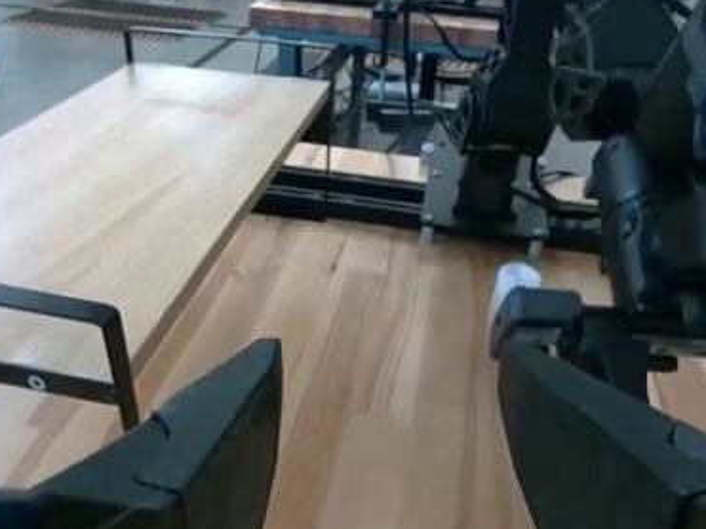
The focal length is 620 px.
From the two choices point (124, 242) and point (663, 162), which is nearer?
point (663, 162)

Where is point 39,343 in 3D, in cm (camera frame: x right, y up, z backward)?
(-12.8, -3.2, -24.9)

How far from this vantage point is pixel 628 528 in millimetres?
69

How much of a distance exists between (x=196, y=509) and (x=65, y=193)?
0.344 metres

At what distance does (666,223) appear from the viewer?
282 millimetres

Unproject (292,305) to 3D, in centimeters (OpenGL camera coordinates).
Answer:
(-5.1, -3.4, -51.7)

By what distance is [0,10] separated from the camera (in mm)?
4302

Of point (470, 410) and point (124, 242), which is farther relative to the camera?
point (470, 410)

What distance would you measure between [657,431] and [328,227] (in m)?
0.563

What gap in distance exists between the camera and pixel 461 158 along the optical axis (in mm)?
720

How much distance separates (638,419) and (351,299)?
453mm

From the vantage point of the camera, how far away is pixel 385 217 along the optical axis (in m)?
0.635

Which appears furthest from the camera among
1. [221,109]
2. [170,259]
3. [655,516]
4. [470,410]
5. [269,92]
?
[269,92]

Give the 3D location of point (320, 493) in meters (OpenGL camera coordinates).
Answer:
(-0.019, -0.136, -0.365)

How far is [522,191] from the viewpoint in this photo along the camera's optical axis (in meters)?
0.611

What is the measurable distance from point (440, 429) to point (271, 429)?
0.341 metres

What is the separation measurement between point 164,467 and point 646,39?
0.353 m

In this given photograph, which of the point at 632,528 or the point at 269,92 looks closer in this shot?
the point at 632,528

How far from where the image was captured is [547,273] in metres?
0.578

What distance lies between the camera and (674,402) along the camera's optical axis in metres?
0.447

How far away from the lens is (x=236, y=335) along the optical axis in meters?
0.480

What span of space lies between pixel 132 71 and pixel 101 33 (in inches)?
155.81

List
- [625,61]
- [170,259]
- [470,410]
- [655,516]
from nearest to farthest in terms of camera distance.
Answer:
[655,516] → [170,259] → [625,61] → [470,410]
